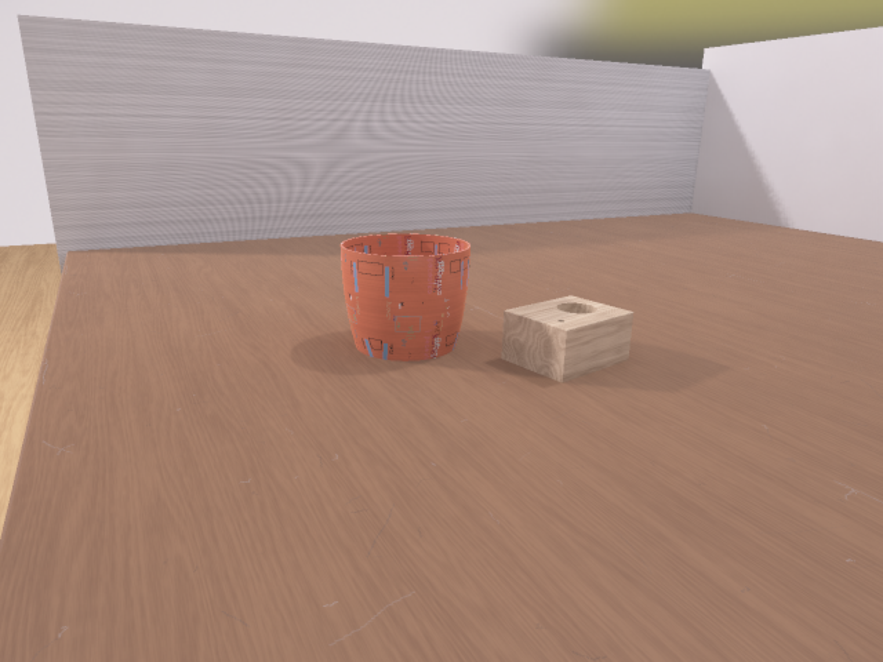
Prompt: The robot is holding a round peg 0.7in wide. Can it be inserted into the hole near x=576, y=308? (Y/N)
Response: Y

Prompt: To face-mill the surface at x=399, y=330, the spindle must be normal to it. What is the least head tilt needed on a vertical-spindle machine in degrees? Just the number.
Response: 81

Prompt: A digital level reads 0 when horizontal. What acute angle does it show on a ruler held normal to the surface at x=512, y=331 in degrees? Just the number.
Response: 0

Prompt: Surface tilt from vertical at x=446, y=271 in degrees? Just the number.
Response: 2

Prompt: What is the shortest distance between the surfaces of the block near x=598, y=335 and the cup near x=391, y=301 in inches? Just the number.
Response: 1.2

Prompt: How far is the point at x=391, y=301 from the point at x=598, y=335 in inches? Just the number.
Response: 5.4

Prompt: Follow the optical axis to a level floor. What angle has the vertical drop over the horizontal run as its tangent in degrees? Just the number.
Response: 18

